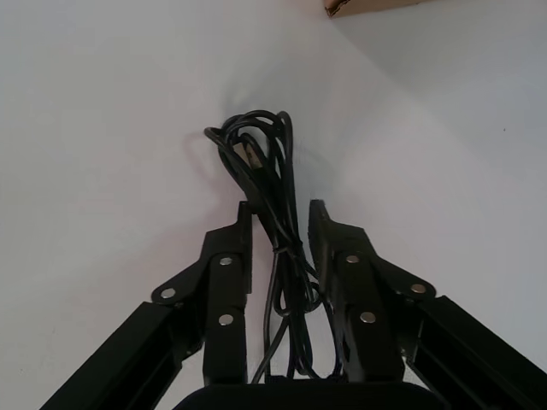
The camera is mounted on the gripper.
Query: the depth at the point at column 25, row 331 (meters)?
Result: 0.163 meters.
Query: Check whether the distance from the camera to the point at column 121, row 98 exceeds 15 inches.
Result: No.
